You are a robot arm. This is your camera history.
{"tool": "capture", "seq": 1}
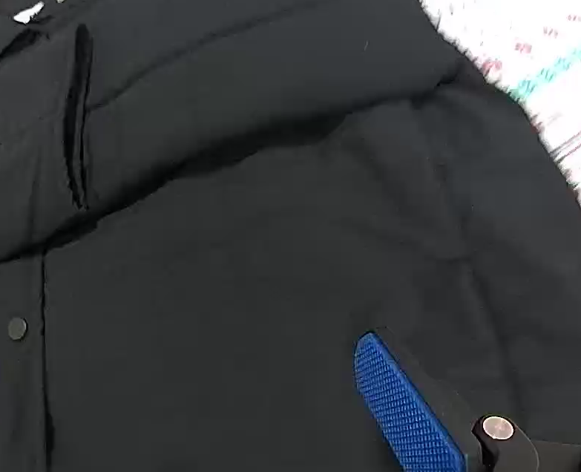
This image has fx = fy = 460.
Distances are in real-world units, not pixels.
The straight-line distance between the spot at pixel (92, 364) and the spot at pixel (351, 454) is 5.3 inches.
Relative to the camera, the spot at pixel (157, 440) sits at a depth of 7.6 inches.
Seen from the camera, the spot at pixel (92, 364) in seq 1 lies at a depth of 8.5 inches.
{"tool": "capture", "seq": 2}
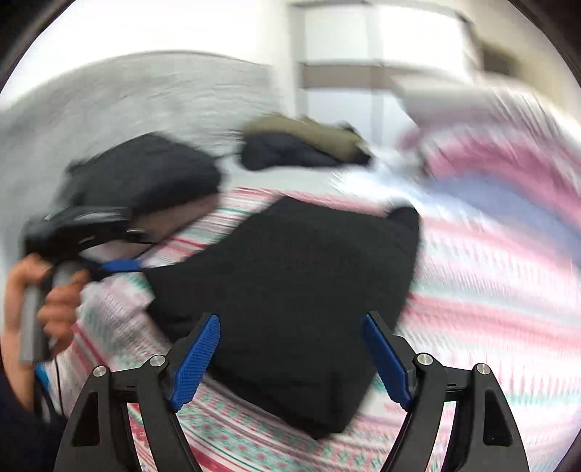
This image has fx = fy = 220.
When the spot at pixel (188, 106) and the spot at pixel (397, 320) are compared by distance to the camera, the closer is the spot at pixel (397, 320).
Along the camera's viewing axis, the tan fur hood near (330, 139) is 31.1 inches out.
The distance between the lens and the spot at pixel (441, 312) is 10.3 inches.
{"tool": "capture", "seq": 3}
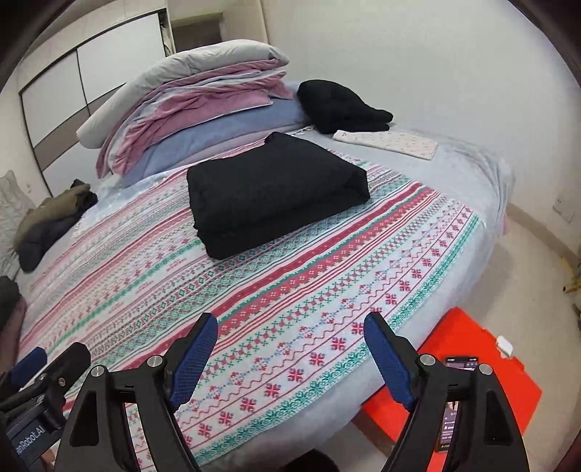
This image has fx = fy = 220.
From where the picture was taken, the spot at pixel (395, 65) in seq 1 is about 9.0 inches away.
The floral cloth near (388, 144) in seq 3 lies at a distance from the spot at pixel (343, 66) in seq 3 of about 23.7 inches.
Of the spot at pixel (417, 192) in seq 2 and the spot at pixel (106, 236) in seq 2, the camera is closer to the spot at pixel (106, 236) in seq 2.
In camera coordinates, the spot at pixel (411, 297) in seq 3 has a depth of 10.2 inches.
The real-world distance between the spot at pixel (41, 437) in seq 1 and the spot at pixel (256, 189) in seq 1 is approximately 6.9 inches.
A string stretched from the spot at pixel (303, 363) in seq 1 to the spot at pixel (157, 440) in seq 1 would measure 3.0 inches.
